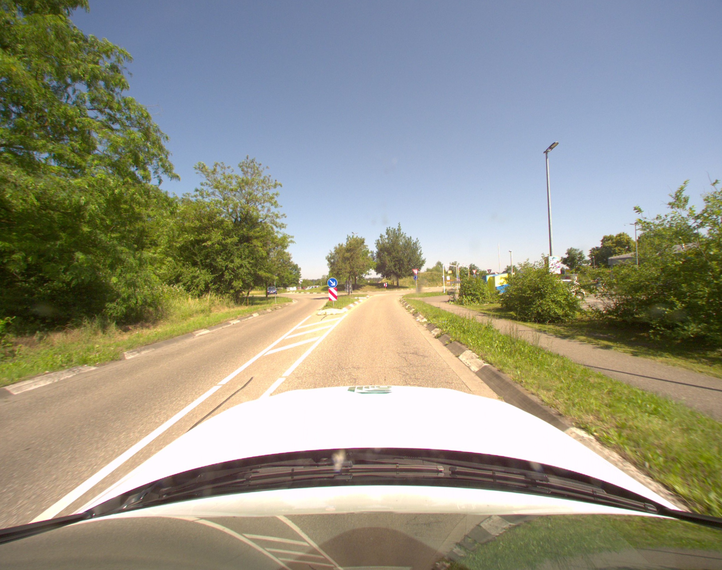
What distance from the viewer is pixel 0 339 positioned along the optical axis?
779 centimetres

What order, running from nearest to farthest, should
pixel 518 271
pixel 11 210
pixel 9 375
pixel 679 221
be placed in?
pixel 9 375 → pixel 679 221 → pixel 11 210 → pixel 518 271

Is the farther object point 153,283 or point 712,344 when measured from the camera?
point 153,283

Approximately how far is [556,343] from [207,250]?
884 inches

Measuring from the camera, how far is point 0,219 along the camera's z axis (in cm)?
865

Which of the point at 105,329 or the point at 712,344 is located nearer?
the point at 712,344

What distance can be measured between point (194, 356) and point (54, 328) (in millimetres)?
7033

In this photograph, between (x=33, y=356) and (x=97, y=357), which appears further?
(x=33, y=356)

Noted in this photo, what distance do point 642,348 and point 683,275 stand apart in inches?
85.1

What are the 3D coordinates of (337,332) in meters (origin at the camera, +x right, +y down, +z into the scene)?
(-0.91, 1.55, 8.68)

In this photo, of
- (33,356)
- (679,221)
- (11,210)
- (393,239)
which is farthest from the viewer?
(393,239)

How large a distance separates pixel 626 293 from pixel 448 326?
275 inches

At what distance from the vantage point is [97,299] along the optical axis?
11677 millimetres

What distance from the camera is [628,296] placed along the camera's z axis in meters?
9.23

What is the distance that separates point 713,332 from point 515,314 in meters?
5.93

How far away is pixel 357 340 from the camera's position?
7.30m

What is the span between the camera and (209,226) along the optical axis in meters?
20.6

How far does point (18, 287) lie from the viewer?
9.46 metres

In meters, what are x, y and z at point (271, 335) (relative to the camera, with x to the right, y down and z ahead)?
(-3.00, 1.64, 8.61)

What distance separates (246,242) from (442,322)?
2069 centimetres

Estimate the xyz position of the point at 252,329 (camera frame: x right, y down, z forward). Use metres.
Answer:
(-4.29, 1.72, 10.20)

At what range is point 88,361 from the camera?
635 cm

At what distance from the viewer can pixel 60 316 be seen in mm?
10140
